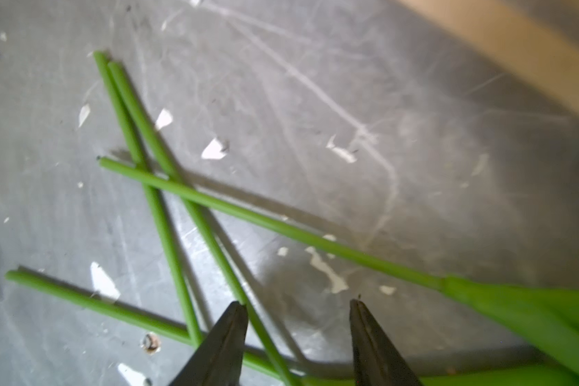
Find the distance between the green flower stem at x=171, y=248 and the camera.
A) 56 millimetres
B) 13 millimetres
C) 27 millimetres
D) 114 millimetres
D
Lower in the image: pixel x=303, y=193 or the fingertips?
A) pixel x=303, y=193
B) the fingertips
B
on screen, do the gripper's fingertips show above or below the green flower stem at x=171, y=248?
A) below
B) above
A
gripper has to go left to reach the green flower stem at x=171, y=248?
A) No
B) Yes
B
